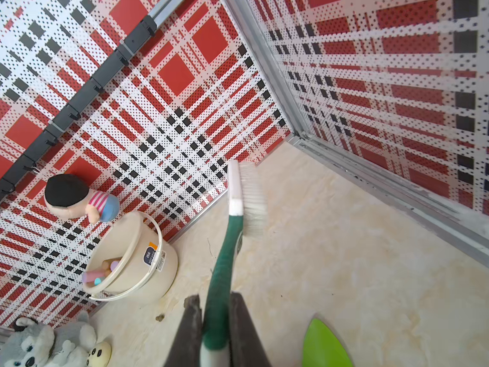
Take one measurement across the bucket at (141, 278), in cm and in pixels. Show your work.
Actual span: about 24.8 cm
Opposite edges: (99, 243), (168, 289)
Span in pixels = sqrt((168 - 99)^2 + (289 - 243)^2) = 83 px
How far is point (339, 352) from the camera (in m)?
0.30
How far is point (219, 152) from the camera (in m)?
0.71
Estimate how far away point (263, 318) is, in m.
0.41
